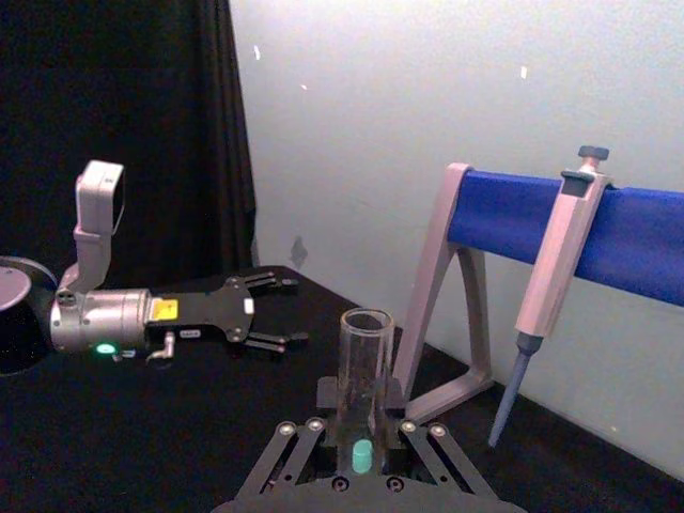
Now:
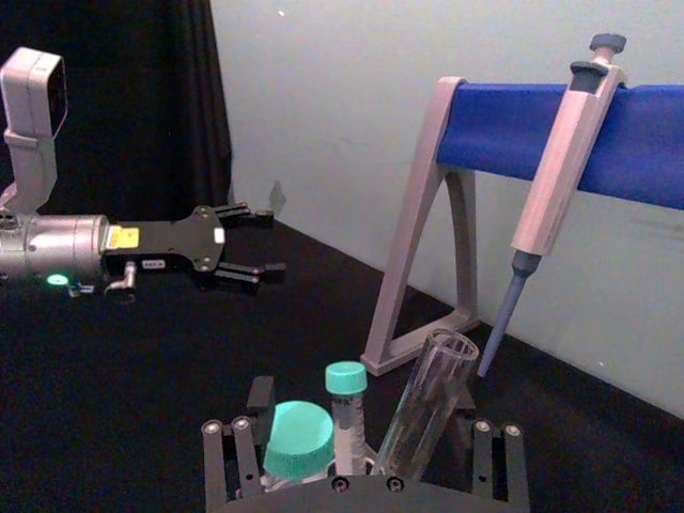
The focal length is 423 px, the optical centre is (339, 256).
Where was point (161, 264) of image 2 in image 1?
[197, 334]
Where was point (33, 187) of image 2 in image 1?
[92, 273]
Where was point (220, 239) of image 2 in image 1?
[250, 310]
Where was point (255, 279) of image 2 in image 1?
[282, 348]
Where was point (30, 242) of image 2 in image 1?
[85, 316]
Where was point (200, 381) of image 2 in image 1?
[229, 442]
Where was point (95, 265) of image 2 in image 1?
[139, 336]
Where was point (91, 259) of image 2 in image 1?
[136, 330]
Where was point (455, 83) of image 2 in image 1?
[463, 171]
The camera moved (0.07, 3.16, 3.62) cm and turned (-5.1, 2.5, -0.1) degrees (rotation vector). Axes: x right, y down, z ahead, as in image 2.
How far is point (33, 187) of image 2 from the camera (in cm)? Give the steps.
In image 1: (92, 273)
Lens distortion: small
Without the rotation = (92, 273) rotated by (5.1, -2.5, 0.1) degrees = (66, 235)
Disparity in y = 235 - 187 = 48 px
Pixels from centre = 235 - 256 = -21 px
Depth = (focal length * move down - pixels from centre * move ahead) / disparity = (423 * 3.16 - (-21) * 3.62) / 48 = (1336.68 - (-76.02)) / 48 = 1412.7 / 48 = 29.4 cm
